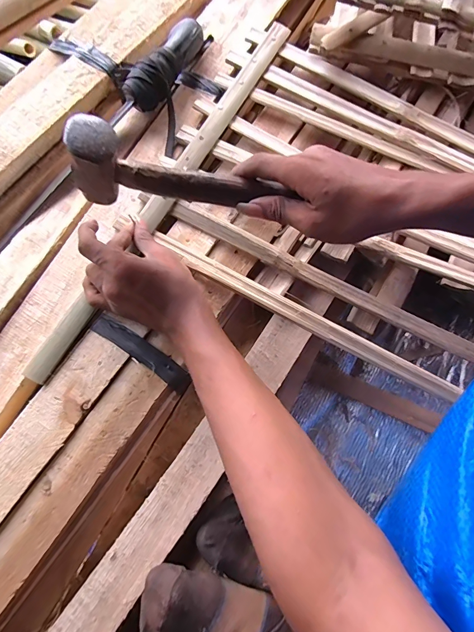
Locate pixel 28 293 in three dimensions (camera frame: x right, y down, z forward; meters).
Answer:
(-0.221, -0.024, 0.375)

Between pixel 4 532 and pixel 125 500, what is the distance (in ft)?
0.363

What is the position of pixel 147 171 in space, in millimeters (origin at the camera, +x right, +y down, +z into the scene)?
(-71, -114, 280)

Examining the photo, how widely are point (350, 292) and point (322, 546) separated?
25.7cm

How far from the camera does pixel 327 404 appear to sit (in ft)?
1.578

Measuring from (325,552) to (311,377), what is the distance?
0.309 m

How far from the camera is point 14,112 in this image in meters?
0.406

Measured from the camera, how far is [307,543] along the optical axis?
0.196m

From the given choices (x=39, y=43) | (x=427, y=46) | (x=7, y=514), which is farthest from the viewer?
(x=39, y=43)

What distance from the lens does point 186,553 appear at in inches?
13.67

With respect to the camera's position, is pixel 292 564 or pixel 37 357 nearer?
pixel 292 564

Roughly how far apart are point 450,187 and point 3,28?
0.610 m

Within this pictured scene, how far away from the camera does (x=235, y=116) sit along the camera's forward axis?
1.362ft

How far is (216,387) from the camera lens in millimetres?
278

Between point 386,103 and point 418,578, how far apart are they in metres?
0.468

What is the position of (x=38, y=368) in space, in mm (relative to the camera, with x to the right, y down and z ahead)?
(-195, 51, 347)

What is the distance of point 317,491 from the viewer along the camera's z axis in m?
0.221

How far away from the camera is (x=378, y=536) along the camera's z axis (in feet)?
0.696

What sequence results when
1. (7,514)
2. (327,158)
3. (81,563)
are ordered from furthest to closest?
(81,563)
(7,514)
(327,158)

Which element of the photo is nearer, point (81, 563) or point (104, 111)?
point (81, 563)

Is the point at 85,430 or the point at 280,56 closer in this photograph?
the point at 85,430

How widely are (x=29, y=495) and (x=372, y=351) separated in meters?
0.357

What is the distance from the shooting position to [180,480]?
360 millimetres
